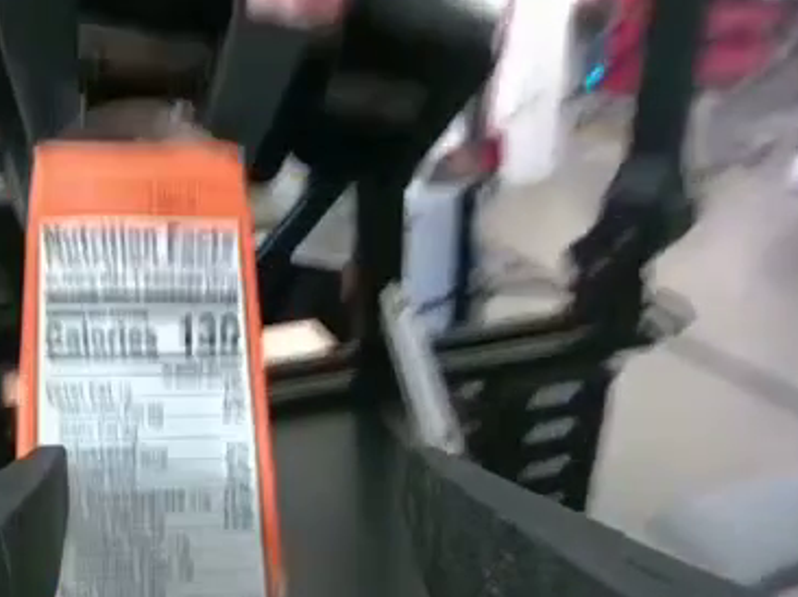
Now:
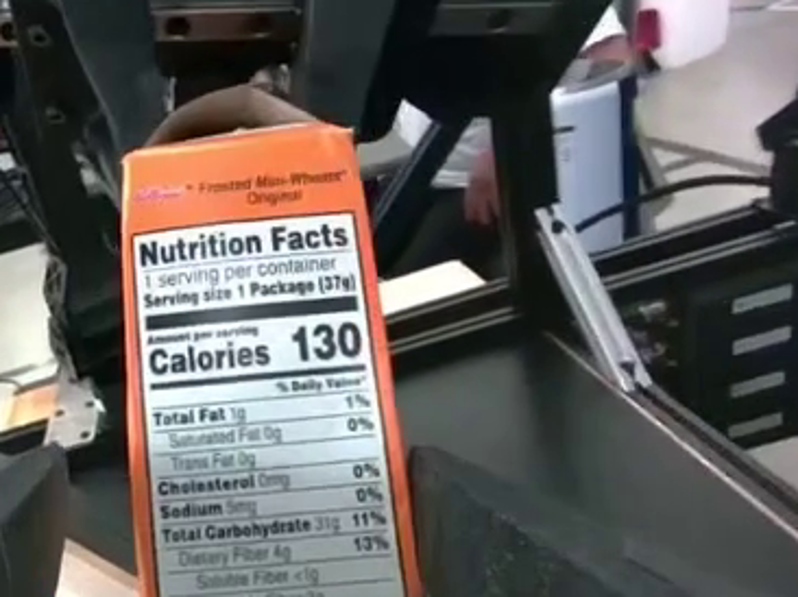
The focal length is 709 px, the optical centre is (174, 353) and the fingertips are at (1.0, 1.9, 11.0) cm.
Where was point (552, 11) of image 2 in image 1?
[420, 104]
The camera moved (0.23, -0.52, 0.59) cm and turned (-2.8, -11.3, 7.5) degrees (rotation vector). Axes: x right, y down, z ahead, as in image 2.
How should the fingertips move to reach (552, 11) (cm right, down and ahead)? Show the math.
In image 1: (420, 104)
Lens distortion: small, but the point shifts too little to triangulate reliably
Depth by eye ≈ 17.3 cm
Right of the camera ≈ 9.4 cm
Down from the camera ≈ -8.4 cm
From the fingertips = (right, down, depth) - fingertips = (9.4, -8.4, 17.3) - (1.0, 1.9, 11.0) = (8.4, -10.3, 6.3) cm
Between the fingers? no
